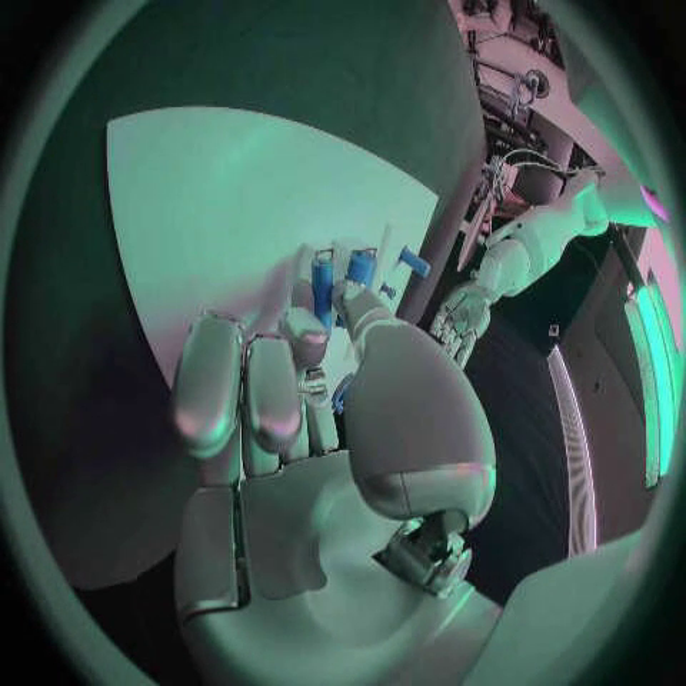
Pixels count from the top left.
Find the depth of pixel [315, 210]. Answer in a sentence.
Pixel [315, 210] appears at a camera distance of 125 mm.
I want to know how far pixel [300, 277] is from the camera. Answer in a sentence.
The depth at pixel [300, 277] is 150 mm.
the depth at pixel [445, 202]? Answer in a sentence.
Looking through the camera, pixel [445, 202] is about 311 mm away.
i need the depth for pixel [366, 233]
Answer in a sentence.
The camera's distance to pixel [366, 233] comes out to 181 mm.
Distance, pixel [315, 210] to pixel [300, 277]? Answer in a sentence.
The estimated distance from pixel [300, 277] to pixel [315, 210] is 44 mm.
